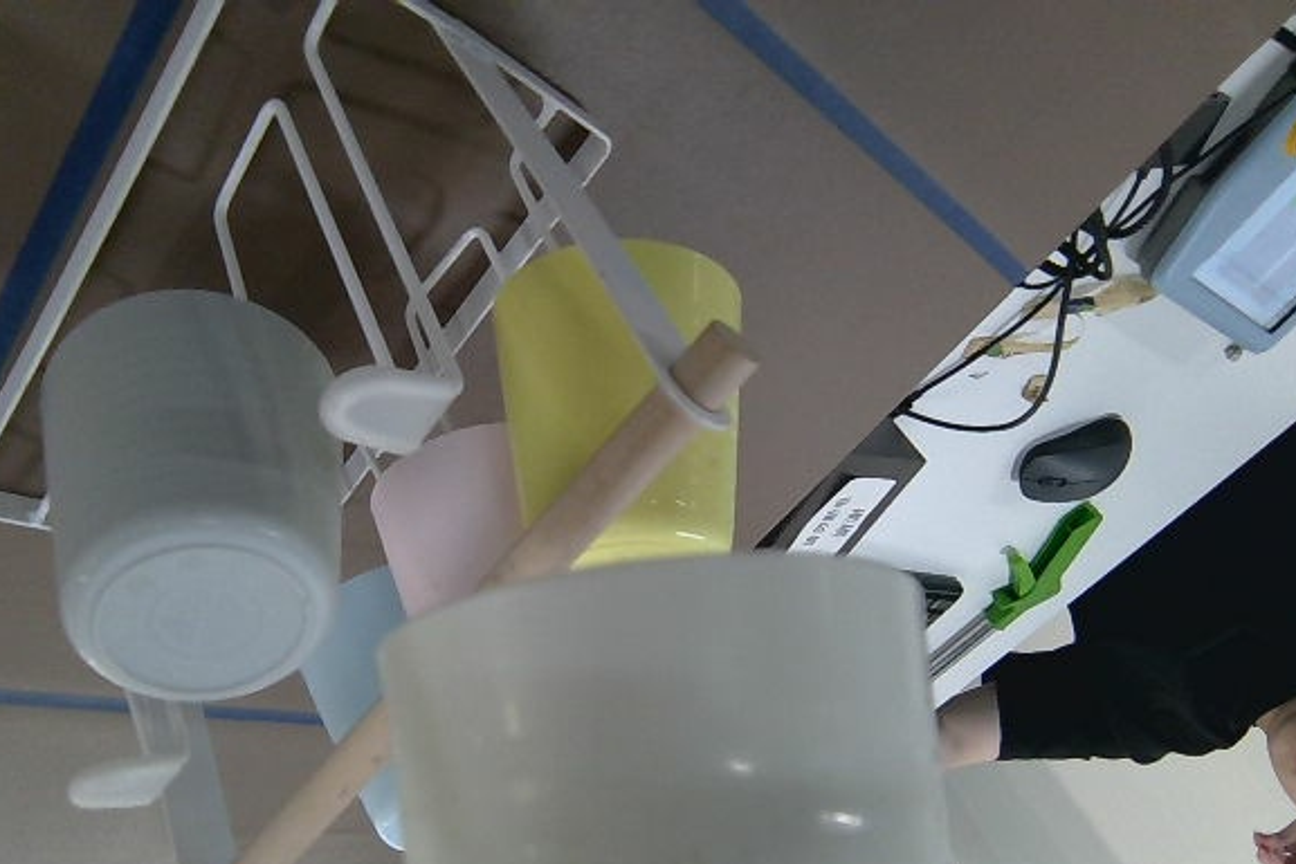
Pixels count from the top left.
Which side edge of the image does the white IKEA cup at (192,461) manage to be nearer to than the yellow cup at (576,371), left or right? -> Left.
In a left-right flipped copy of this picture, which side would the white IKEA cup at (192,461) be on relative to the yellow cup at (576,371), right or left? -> Right.
